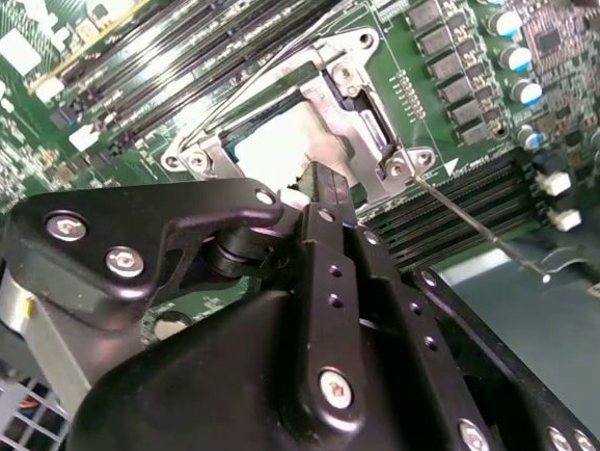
The depth gap between pixel column 319, row 424 and the farther pixel column 459, row 54 is 9.5 centimetres.
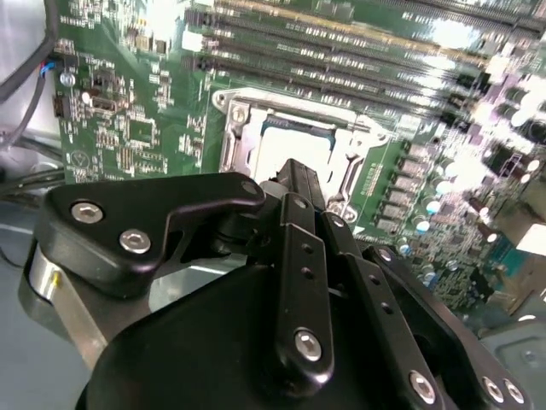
The depth gap between pixel column 171, row 244 and the farther pixel column 473, row 189 is 11.4 centimetres.
